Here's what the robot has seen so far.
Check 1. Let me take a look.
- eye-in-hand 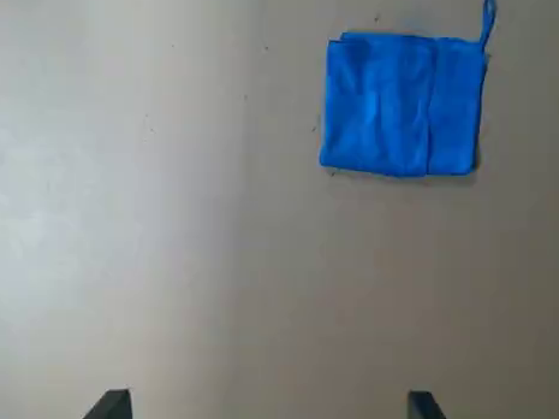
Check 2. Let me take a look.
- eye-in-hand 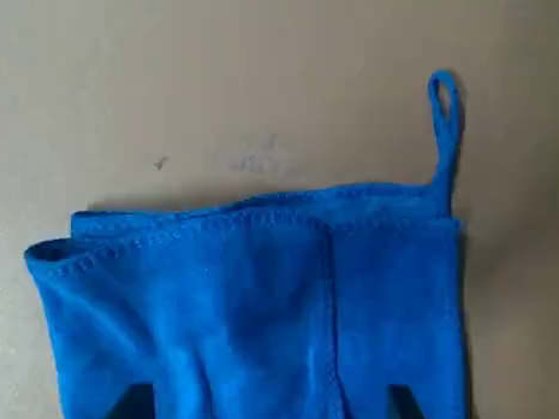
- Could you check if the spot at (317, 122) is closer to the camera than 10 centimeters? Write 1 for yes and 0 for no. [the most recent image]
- 0
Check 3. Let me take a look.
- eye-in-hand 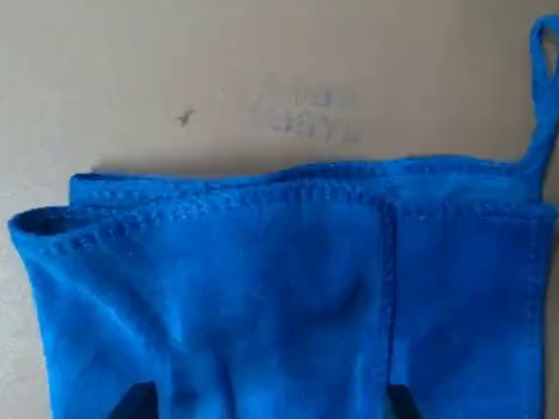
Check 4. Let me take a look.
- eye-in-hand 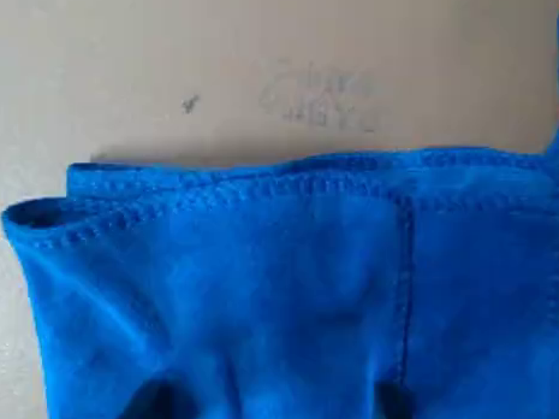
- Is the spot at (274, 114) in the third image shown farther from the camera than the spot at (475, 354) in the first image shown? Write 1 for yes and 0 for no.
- 0
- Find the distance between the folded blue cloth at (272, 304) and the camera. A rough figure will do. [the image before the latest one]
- about 14 centimeters
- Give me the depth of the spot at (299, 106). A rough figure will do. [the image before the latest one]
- about 15 centimeters
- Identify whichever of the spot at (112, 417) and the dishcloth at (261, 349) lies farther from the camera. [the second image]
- the dishcloth at (261, 349)
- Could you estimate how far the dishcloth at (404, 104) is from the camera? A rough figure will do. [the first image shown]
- about 51 centimeters
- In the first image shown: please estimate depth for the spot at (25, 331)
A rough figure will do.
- about 61 centimeters
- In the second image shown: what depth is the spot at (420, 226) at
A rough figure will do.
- about 19 centimeters
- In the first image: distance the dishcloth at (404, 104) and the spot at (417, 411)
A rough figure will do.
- about 43 centimeters
